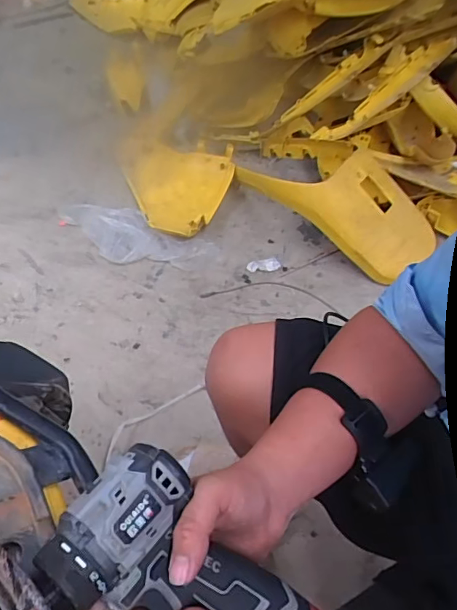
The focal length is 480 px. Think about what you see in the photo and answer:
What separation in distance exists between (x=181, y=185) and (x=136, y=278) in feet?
1.408

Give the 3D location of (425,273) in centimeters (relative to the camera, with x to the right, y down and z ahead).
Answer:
(17.8, -2.9, 43.7)

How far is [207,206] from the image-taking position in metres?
1.523

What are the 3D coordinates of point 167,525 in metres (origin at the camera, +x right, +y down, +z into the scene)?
(-0.041, 0.147, 0.323)

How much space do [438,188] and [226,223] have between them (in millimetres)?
719

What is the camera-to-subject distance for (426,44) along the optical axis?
170.7 cm

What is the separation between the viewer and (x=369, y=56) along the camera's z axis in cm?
168.5

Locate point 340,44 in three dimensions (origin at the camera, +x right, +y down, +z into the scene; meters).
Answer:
(0.419, -0.979, 1.817)

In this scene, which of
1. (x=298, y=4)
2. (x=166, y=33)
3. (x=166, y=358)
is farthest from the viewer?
(x=166, y=33)

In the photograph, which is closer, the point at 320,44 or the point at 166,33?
the point at 320,44

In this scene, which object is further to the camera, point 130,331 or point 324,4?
point 324,4

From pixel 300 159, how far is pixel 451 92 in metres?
0.606

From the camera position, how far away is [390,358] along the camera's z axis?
1.442 feet

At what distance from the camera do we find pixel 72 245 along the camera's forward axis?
4.587 ft

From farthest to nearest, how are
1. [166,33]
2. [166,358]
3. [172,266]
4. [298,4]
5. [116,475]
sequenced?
[166,33] → [298,4] → [172,266] → [166,358] → [116,475]

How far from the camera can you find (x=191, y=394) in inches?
42.78

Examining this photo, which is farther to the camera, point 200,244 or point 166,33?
point 166,33

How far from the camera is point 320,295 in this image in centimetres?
133.1

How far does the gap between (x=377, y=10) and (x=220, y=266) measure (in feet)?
3.791

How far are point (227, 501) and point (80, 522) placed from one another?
98 mm

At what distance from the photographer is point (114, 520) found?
0.302 m

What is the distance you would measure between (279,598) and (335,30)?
1.901 metres

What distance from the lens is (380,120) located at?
1.626 meters
